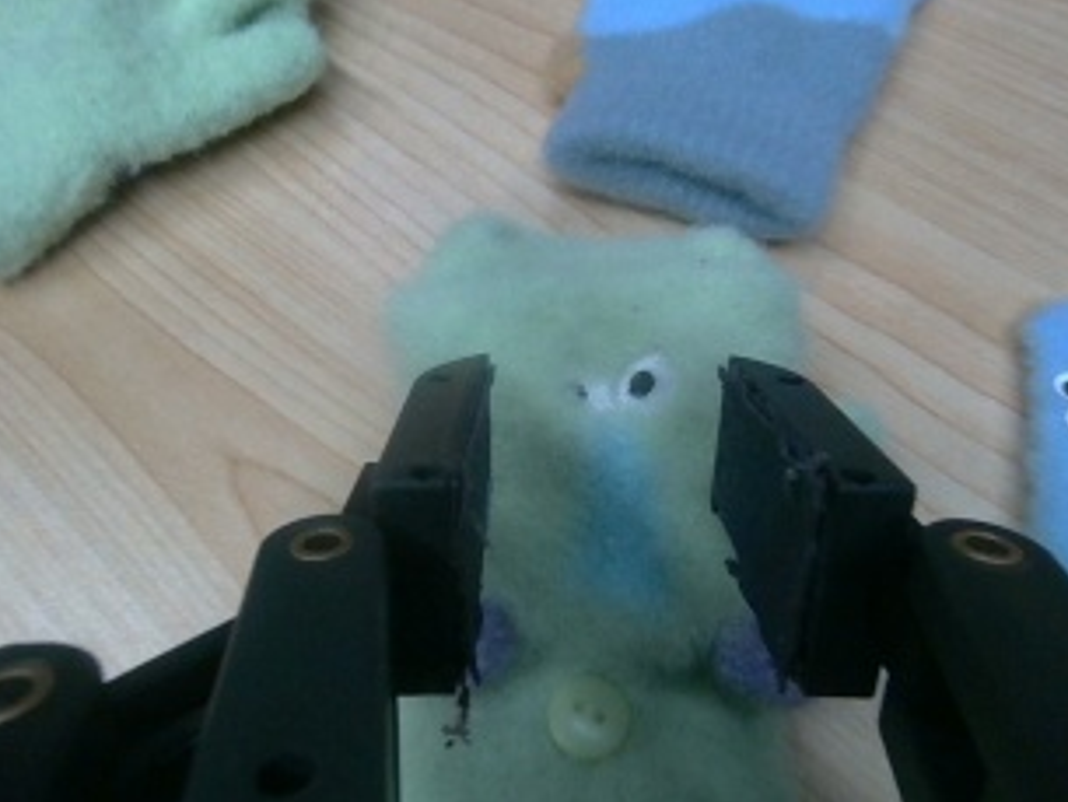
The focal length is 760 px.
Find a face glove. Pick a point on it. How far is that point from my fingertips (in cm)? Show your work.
Where the fingertips would meet: at (590, 446), depth ≈ 11.2 cm
Face glove: at (737, 54), depth ≈ 16.0 cm
Forward = object depth - fingertip depth = 16.0 - 11.2 = 4.8 cm
Right of the fingertips ≈ 3.5 cm
Down from the fingertips ≈ -8.0 cm
Total distance = sqrt(forward^2 + right^2 + down^2) = sqrt(4.8^2 + 3.5^2 + (-8.0)^2) = 10.0 cm
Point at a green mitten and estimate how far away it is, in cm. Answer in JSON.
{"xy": [106, 64], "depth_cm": 15.6}
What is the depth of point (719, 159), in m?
0.142
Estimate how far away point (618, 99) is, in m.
0.153
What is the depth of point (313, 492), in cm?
13.5
